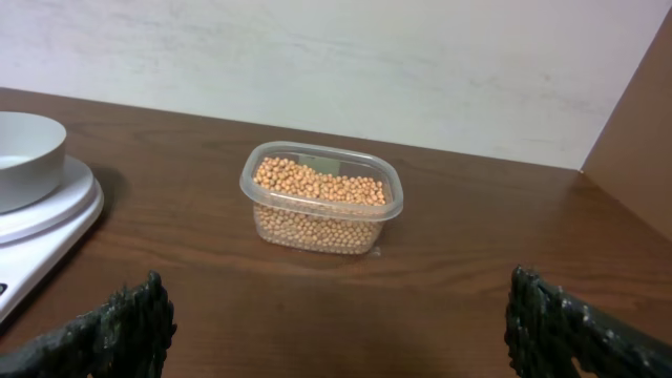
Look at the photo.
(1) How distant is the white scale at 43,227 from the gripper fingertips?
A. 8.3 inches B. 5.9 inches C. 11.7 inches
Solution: C
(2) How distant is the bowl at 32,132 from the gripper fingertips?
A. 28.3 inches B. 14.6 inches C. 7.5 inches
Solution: B
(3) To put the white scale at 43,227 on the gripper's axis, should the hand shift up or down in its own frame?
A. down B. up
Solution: A
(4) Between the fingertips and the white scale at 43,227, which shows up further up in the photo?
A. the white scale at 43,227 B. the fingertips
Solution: A
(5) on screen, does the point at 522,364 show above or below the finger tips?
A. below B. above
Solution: A
